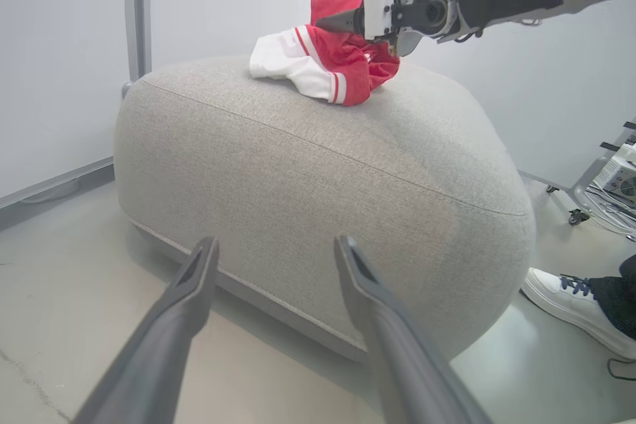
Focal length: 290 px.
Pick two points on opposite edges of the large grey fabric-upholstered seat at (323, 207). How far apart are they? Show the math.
Actual span: about 53.2 cm
Endpoints: (118, 192), (535, 223)
Span in pixels = sqrt((535 - 118)^2 + (223 - 192)^2) = 418 px
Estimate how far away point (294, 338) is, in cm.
47.4
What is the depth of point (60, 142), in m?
0.58
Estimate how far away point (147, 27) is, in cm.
64.6
